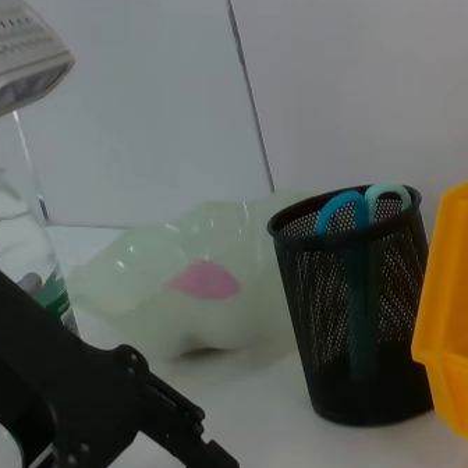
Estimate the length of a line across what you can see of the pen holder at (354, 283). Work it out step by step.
Actual size ≈ 11.1 cm
Edge pixels: (343, 207), (376, 424)
Apparent size = √((376 − 343)² + (424 − 207)²) = 219 px
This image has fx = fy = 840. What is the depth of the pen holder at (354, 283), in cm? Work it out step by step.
Distance = focal length × actual size ÷ apparent size = 840 × 11.1 ÷ 219 = 42.6 cm
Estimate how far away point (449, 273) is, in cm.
36.6
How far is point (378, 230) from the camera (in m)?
0.408
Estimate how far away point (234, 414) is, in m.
0.476
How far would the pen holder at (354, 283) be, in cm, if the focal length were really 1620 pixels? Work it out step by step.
Distance = focal length × actual size ÷ apparent size = 1620 × 11.1 ÷ 219 = 82.1 cm
